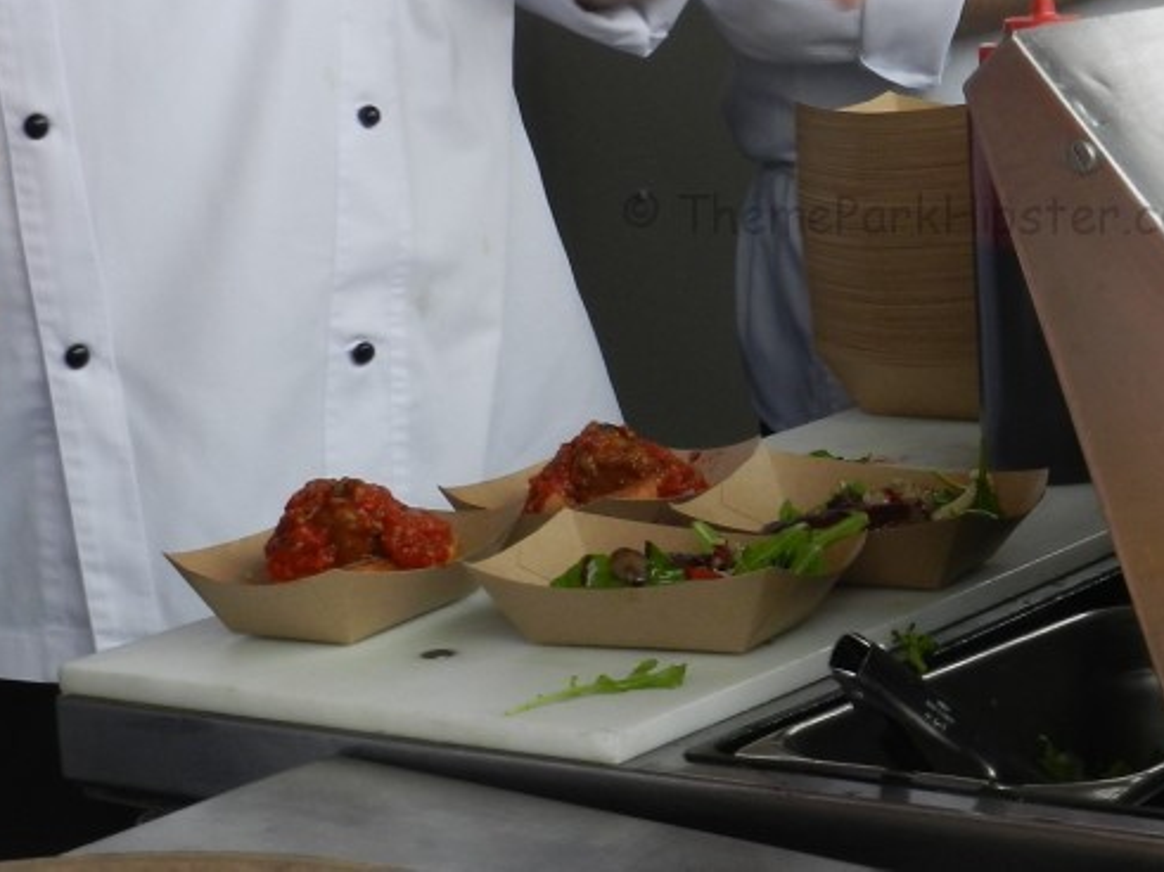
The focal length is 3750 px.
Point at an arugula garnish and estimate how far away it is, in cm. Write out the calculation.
Location: (612, 685)
Edge pixels: (503, 709), (686, 669)
Span in pixels = √((686 - 503)² + (709 - 669)²) = 187 px
Physical span ≈ 6.3 cm
Distance = focal length · physical span / span in pixels = 3750 · 6.3 / 187 = 126.3 cm
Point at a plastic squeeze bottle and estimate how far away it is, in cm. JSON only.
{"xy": [1013, 318], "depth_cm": 148.4}
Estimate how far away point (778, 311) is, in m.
2.052
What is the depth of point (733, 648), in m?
1.298
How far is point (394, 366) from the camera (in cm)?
175.9
